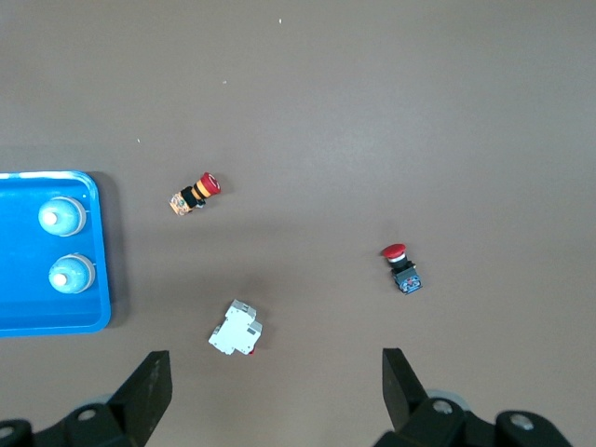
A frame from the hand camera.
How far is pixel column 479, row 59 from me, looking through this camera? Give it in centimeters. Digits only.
56.4

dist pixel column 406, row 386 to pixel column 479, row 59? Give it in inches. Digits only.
23.6

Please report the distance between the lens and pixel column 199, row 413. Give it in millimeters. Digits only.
637

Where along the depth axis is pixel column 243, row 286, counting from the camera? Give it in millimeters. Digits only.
607

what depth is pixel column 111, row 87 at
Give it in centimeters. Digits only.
56.4

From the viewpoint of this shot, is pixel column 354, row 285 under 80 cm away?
yes

